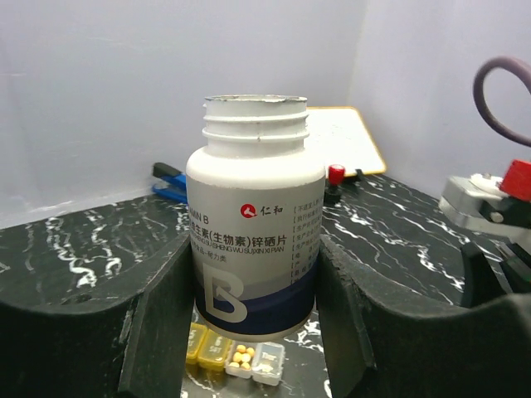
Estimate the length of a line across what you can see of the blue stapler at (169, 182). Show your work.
Actual size ≈ 6.5 cm
Edge pixels: (169, 166), (169, 198)
Size in pixels = 198 - 166 = 32 px
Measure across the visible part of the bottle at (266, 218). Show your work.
Actual size ≈ 4.5 cm
Edge pixels: (190, 218), (320, 218)
Size in pixels = 320 - 190 = 130 px
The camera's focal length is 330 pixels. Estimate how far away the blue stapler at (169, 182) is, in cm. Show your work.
Depth = focal length · actual size / size in pixels = 330 · 6.5 / 32 = 67.0 cm
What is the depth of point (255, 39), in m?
0.705
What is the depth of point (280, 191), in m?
0.097
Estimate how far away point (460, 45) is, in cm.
67.0
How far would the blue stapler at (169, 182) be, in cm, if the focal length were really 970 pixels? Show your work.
Depth = focal length · actual size / size in pixels = 970 · 6.5 / 32 = 197.0 cm
